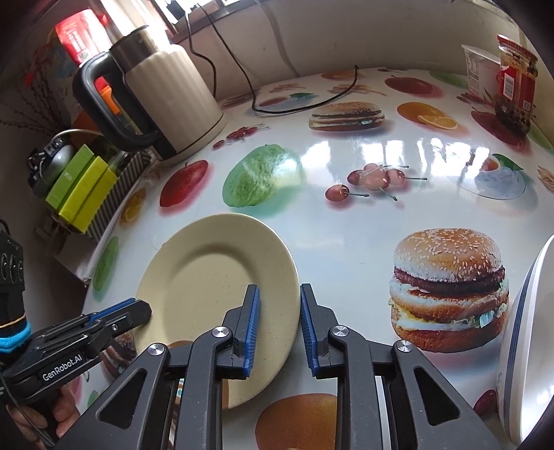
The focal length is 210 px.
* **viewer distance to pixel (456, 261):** 10.1 cm.
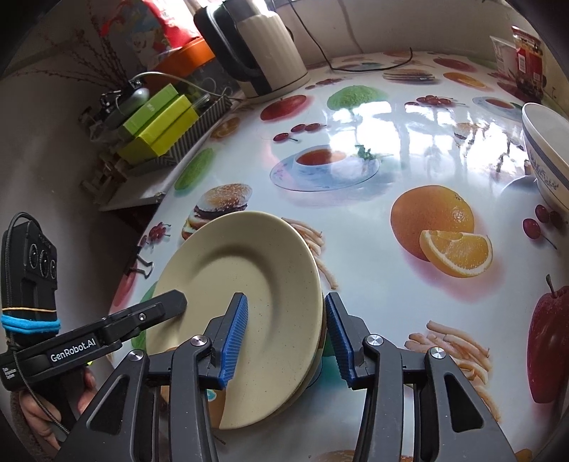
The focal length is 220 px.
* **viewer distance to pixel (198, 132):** 40.8 cm.
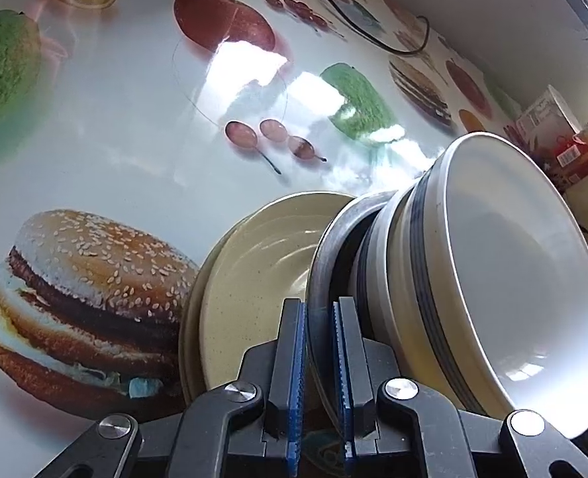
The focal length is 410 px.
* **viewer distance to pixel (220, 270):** 15.0 cm.
